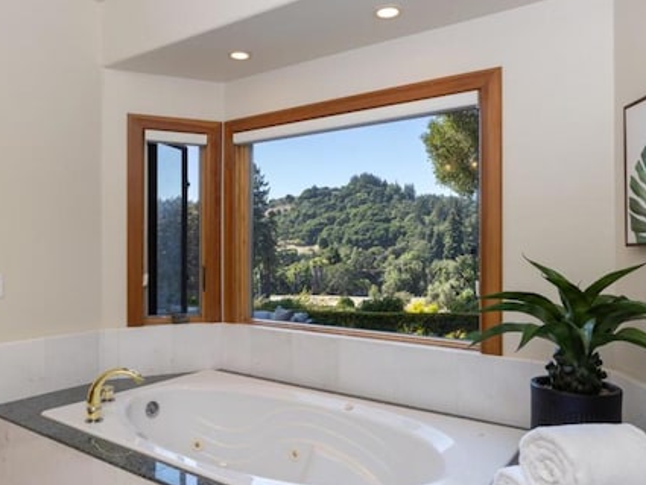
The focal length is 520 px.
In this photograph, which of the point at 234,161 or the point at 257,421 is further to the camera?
the point at 234,161

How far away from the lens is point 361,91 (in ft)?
8.79

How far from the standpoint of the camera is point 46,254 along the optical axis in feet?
8.29

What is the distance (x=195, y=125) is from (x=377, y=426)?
1.99m

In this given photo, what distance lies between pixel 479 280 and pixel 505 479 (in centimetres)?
108

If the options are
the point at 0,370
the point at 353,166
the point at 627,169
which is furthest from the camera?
the point at 353,166

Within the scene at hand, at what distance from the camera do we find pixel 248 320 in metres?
3.14

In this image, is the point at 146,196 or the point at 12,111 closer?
the point at 12,111

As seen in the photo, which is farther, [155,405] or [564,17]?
[155,405]

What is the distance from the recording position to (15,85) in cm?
239

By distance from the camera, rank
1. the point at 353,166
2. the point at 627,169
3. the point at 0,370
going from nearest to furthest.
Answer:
the point at 627,169 < the point at 0,370 < the point at 353,166

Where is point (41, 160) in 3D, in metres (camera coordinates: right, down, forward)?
(-1.41, -0.41, 2.50)

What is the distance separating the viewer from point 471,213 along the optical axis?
8.22 ft

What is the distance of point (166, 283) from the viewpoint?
3078 mm

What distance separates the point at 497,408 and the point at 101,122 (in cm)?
246

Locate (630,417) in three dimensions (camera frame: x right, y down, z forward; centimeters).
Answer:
(106, 61, 193)

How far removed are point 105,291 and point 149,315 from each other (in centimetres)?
31

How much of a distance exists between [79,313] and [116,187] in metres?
0.72

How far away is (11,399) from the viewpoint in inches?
93.3

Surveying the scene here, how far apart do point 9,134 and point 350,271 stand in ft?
6.09

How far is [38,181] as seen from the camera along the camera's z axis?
249 cm

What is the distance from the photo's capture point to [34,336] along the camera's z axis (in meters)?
2.48

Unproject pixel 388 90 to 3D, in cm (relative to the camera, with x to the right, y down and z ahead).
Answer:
(31, -74, 259)
